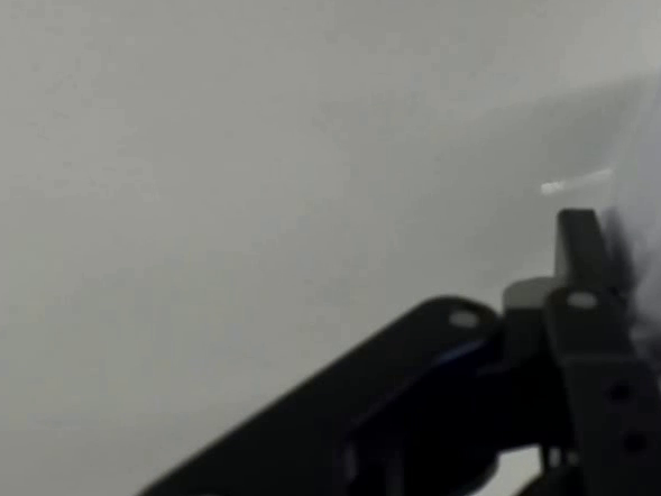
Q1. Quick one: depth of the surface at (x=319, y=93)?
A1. Around 0.215 meters.

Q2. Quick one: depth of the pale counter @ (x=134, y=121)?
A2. Around 0.228 meters.

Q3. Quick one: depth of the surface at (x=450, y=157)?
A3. Around 0.215 meters.

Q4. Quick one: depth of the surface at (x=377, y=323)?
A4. Around 0.242 meters.

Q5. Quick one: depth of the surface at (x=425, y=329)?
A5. Around 0.118 meters.

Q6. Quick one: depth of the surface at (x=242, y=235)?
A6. Around 0.237 meters.

